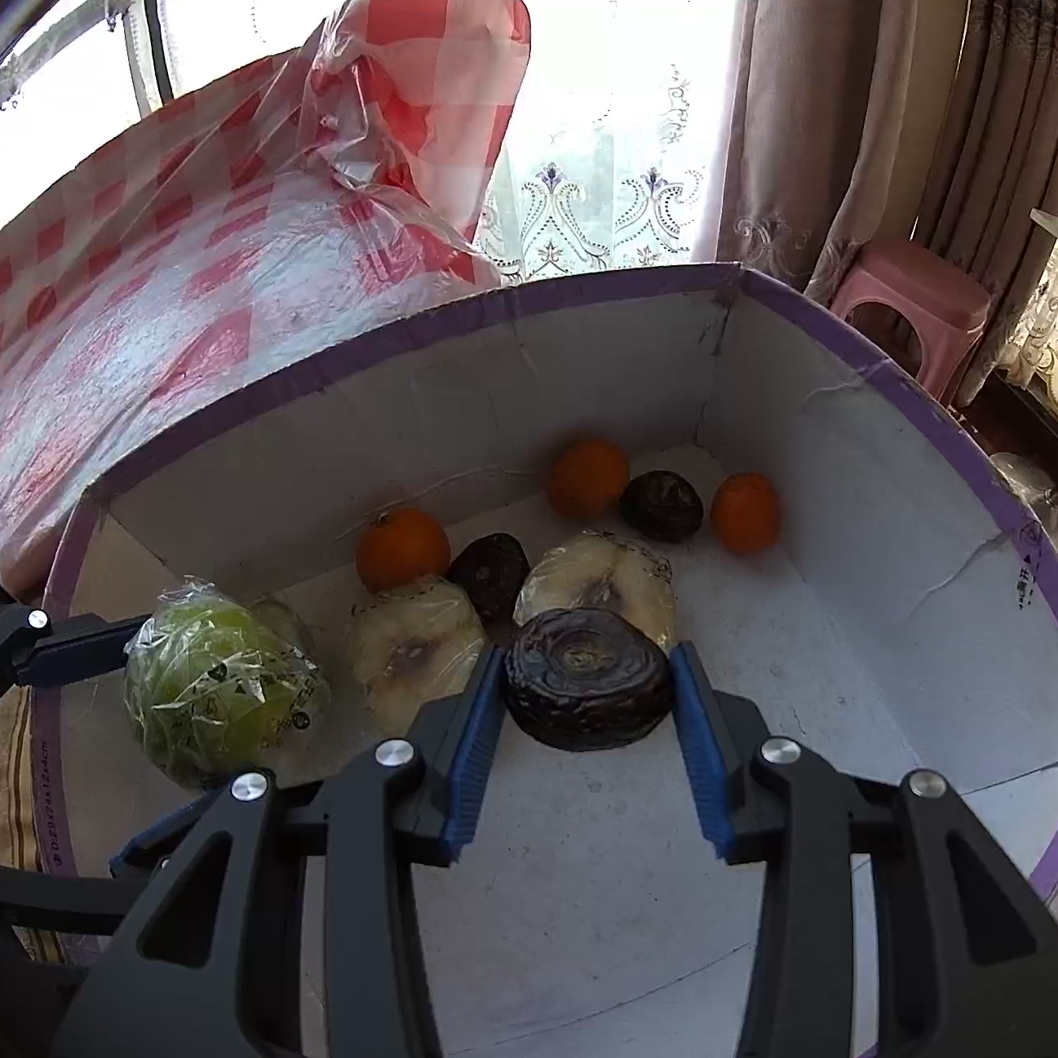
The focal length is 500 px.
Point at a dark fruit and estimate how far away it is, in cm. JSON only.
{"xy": [590, 680], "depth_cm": 10.6}
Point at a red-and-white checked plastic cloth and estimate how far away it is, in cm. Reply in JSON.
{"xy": [299, 205], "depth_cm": 26.9}
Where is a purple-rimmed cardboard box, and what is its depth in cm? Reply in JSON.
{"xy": [916, 621], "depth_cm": 17.5}
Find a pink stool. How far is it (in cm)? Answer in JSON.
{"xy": [902, 275], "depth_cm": 69.9}
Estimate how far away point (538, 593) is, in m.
0.19
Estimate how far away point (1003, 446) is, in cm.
107.0
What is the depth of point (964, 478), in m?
0.14
